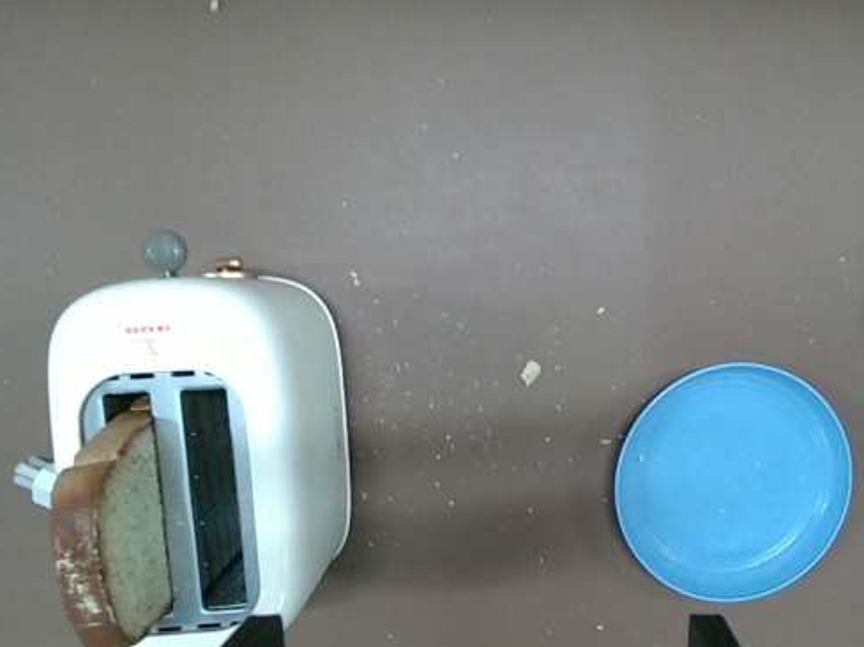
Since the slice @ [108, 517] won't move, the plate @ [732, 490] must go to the left in the image to meet it.
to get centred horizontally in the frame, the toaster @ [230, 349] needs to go right.
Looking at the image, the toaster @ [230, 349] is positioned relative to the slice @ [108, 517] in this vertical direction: up.
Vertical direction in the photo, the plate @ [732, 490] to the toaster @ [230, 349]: up.
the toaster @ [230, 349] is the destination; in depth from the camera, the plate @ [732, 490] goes closer
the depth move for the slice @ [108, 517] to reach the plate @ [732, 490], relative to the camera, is farther
